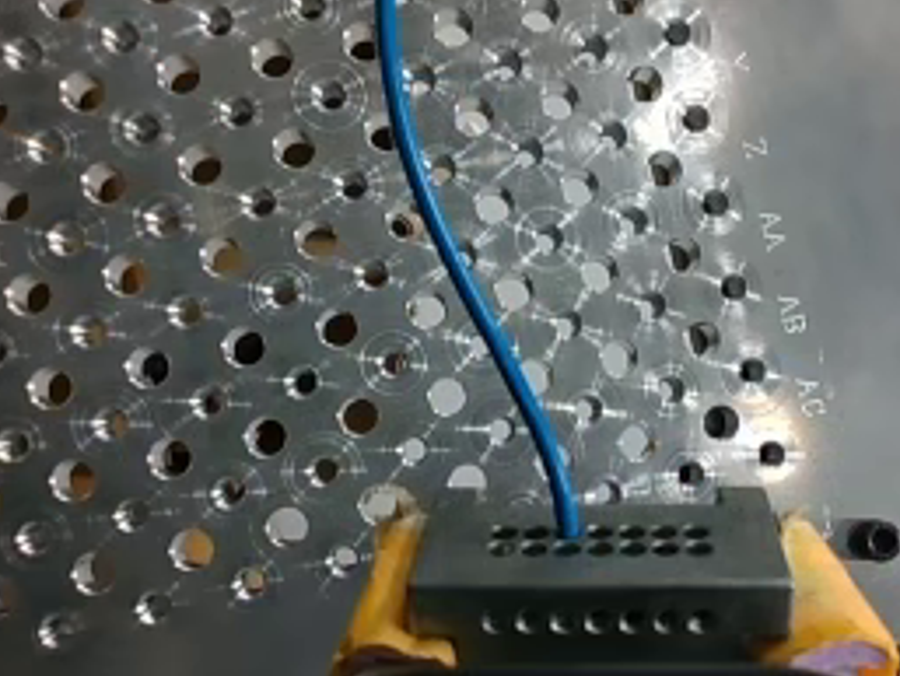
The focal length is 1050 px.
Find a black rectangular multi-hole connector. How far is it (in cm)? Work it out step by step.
Pixel: (663, 590)
Edges: (414, 579), (785, 573)
Apparent size = √((785 − 414)² + (579 − 573)²) = 371 px
Physical size ≈ 4.0 cm
Distance from the camera = focal length × physical size ÷ apparent size = 1050 × 4.0 ÷ 371 = 11.3 cm
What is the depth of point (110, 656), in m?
0.224
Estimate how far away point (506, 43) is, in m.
0.239
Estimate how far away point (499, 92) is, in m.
0.238
